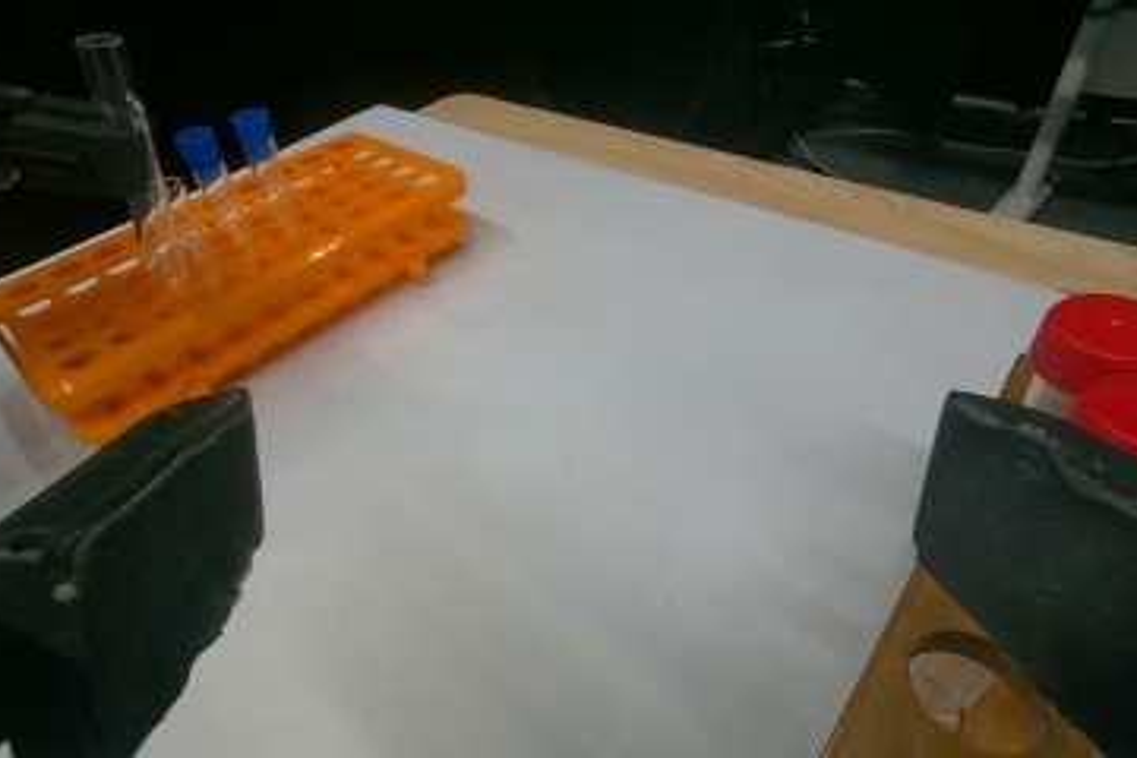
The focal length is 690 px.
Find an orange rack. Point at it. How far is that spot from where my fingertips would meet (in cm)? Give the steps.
Where the fingertips would meet: at (571, 418), depth: about 11.2 cm
Orange rack: at (121, 345), depth: about 30.6 cm
Ahead = object depth - fingertip depth = 30.6 - 11.2 = 19.4 cm
Right of the fingertips: about -18.6 cm
Down from the fingertips: about -2.1 cm
Total distance = sqrt(ahead^2 + right^2 + down^2) = sqrt(19.4^2 + (-18.6)^2 + (-2.1)^2) = 27.0 cm
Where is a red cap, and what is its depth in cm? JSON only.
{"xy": [1106, 336], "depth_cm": 12.6}
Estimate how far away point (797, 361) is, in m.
0.317
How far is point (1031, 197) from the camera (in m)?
1.422
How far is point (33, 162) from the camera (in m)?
0.235
